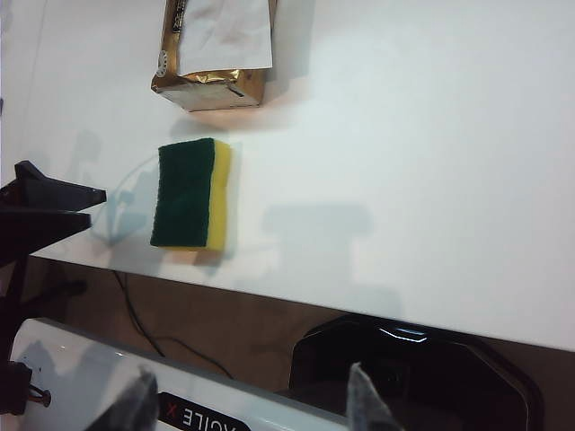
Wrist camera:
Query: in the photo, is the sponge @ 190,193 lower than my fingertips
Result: no
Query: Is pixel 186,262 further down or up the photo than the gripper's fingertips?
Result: up
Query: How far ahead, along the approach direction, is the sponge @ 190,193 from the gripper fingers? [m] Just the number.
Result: 0.272
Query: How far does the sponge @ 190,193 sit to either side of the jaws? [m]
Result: 0.092 left
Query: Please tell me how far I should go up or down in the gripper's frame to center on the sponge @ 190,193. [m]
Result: 0.102 down
